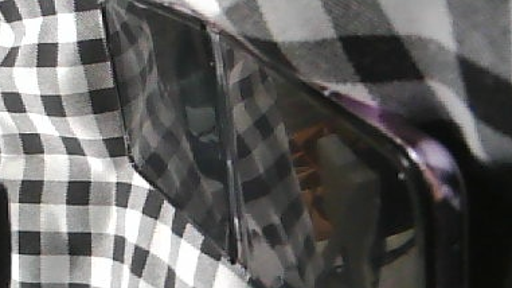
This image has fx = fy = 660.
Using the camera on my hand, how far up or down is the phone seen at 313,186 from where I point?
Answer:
Up 20 mm
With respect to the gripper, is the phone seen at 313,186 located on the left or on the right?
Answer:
Right
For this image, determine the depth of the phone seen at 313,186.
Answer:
~98 mm
